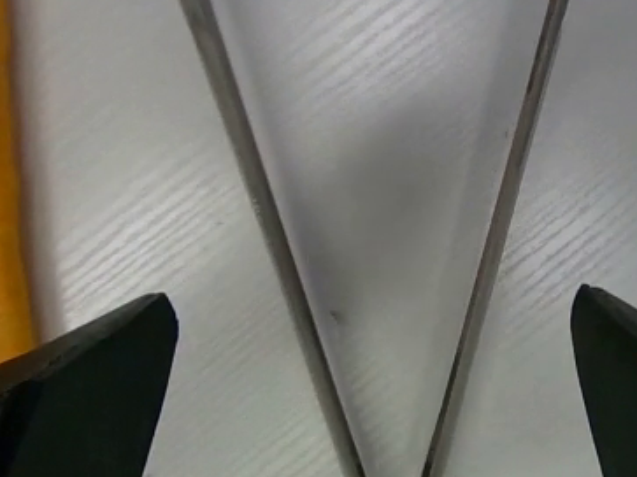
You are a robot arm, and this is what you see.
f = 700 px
- What's the distance from my viewpoint to point [611, 83] (centimetres)? A rough figure will do.
- 22 centimetres.
- Estimate the real-world distance between point [611, 83] and point [193, 41]. In centimetres, please. A rough figure will do.
- Straight line: 14 centimetres.
- Along the viewing direction, how far away is point [297, 135] (centimetres)? A rough figure will do.
- It's about 23 centimetres away.
- How far from the camera would you say point [53, 221] is (centimetres)? A rough figure will do.
- 24 centimetres or so.
- I need the actual distance from point [458, 193] to point [297, 135], not the on-screen one. In centimetres, please. A rough figure will do.
- Around 6 centimetres.
- Tell me the distance from the viewpoint to point [458, 193]. In centimetres, please. A rough figure will do.
- Its depth is about 23 centimetres.
- What distance separates point [307, 290] from point [160, 58] (centimetres)? A rough figure will do.
- Roughly 9 centimetres in a straight line.
- Is point [307, 290] more than 49 centimetres from where the picture was taken? (yes/no)
- no
